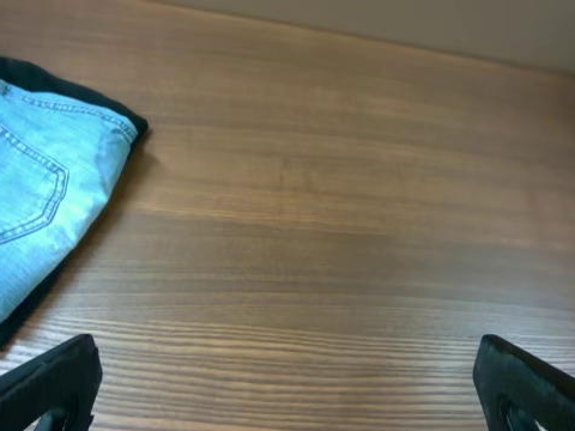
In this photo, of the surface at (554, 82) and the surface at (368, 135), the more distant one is the surface at (554, 82).
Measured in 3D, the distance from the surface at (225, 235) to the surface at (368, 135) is 25.9 cm.
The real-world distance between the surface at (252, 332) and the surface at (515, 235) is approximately 38.2 cm.
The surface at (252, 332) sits 39.8 cm from the camera.
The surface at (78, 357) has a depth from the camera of 8.6 cm.
